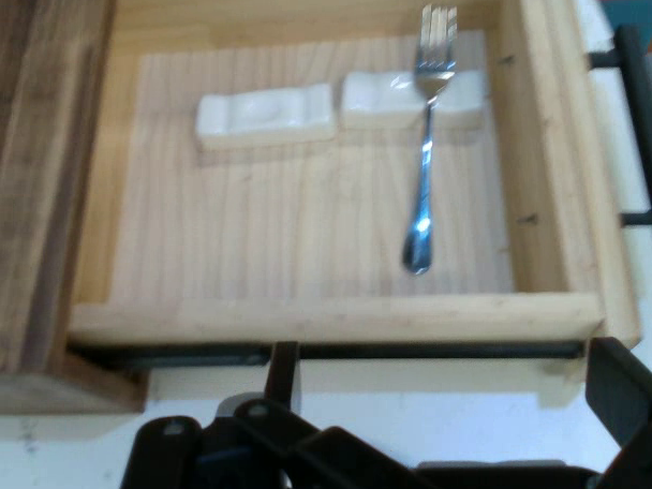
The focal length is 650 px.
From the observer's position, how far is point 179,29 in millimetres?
528

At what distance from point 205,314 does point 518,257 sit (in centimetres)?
21.0

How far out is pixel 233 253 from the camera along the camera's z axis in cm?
46.9

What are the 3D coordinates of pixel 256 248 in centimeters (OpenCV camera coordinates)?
(-5.0, 0.3, 46.9)

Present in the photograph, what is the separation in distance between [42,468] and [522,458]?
0.329 metres

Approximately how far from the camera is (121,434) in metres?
0.462

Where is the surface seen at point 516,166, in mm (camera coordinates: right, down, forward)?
(128, -53, 440)

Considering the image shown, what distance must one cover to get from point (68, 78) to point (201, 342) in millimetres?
187

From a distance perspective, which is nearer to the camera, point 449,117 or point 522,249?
point 522,249

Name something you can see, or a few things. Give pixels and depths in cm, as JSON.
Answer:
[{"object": "drawer", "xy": [332, 315], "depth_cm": 35.4}, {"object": "fork", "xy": [426, 137], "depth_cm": 47.8}]

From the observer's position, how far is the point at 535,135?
40.1 cm

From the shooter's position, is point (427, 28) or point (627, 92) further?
point (427, 28)

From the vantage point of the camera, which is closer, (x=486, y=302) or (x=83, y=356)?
(x=486, y=302)

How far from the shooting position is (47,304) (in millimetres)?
353

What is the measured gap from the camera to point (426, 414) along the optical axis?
0.437 metres

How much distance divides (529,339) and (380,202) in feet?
0.511

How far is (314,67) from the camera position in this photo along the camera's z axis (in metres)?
0.526

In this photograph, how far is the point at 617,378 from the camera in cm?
15.2
